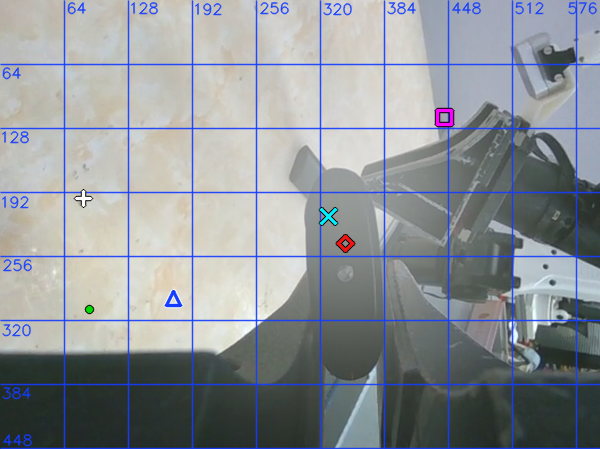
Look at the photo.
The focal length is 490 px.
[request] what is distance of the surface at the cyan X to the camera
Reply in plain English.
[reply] Roughly 9.4 centimetres.
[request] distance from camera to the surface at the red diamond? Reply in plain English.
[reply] Depth: 9.4 centimetres.
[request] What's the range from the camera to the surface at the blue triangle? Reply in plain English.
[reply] Roughly 33.8 centimetres from the viewpoint.
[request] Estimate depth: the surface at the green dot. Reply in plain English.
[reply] Around 28.8 centimetres.
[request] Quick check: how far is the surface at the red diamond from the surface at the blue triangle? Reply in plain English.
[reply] About 26.4 centimetres, straight-line.
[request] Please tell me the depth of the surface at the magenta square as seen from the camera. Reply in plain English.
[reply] About 82.5 centimetres.
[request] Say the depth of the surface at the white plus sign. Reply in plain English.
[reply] It's about 28.0 centimetres away.
